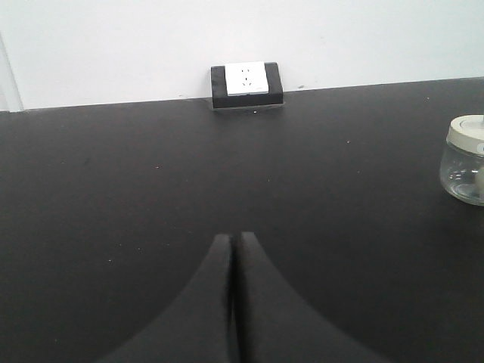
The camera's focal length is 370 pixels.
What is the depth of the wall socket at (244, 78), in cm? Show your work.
Actual span ≈ 8.4 cm
Endpoints: (226, 80), (266, 77)
Span in pixels = sqrt((266 - 226)^2 + (80 - 77)^2) = 40 px
Depth = focal length * actual span / span in pixels = 370 * 8.4 / 40 = 77.7 cm
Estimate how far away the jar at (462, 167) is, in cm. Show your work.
Actual span ≈ 8.9 cm
Endpoints: (462, 116), (462, 200)
Span in pixels = 200 - 116 = 84 px
Depth = focal length * actual span / span in pixels = 370 * 8.9 / 84 = 39.2 cm
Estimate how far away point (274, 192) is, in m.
0.451
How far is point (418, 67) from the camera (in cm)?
84.1
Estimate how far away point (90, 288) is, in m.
0.326
